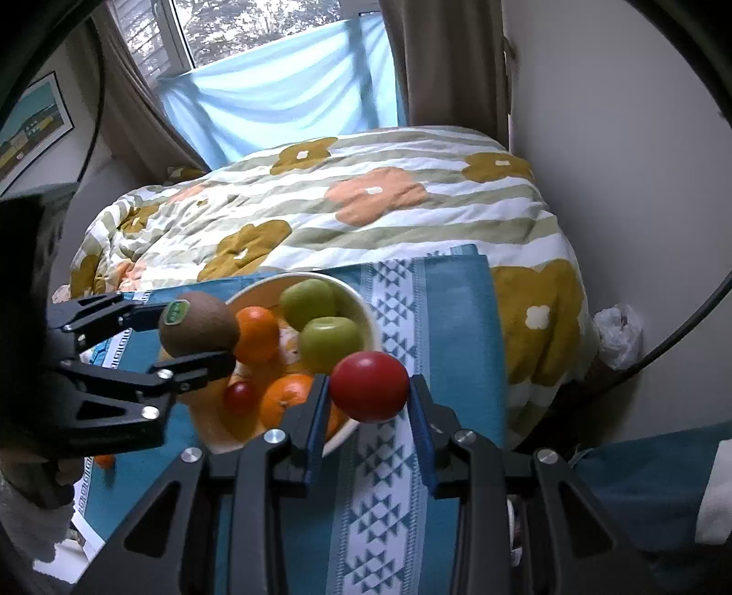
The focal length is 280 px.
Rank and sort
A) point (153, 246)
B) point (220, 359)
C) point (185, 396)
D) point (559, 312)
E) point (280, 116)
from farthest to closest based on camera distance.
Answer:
point (280, 116)
point (153, 246)
point (559, 312)
point (185, 396)
point (220, 359)

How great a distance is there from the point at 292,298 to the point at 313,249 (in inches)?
17.26

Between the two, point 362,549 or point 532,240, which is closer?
point 362,549

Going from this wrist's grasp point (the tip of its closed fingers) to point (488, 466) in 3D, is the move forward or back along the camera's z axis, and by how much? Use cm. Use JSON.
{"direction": "back", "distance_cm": 6.6}

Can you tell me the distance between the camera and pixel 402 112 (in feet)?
3.66

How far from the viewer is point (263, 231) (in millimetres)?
725

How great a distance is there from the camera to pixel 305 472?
6.9 cm

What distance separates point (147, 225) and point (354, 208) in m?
0.98

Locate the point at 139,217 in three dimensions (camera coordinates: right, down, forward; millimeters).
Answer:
(-1098, -461, 968)

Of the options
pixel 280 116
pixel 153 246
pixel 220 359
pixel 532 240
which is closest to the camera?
pixel 220 359

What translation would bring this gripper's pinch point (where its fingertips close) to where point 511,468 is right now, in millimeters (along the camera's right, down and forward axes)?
(42, 10, -63)

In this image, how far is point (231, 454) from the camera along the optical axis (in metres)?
0.07

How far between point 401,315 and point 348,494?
6.94 inches

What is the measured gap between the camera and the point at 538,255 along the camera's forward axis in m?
0.49

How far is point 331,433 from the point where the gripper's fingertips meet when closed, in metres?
0.09

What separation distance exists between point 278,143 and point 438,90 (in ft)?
2.93

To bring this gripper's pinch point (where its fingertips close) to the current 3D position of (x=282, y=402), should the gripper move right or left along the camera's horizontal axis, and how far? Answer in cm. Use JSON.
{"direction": "left", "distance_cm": 6.1}

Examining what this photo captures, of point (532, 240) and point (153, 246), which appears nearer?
point (532, 240)

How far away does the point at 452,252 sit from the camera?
0.32 metres

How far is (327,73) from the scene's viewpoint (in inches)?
39.54

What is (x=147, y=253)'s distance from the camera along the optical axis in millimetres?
871

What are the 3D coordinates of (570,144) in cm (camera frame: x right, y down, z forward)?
(63.7, -52.2, 58.0)

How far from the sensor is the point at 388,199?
710mm

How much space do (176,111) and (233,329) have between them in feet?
5.92

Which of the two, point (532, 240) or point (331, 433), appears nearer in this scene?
point (331, 433)

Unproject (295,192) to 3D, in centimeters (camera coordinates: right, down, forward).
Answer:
(-22.7, -38.3, 81.9)

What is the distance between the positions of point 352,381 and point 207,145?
5.951 feet
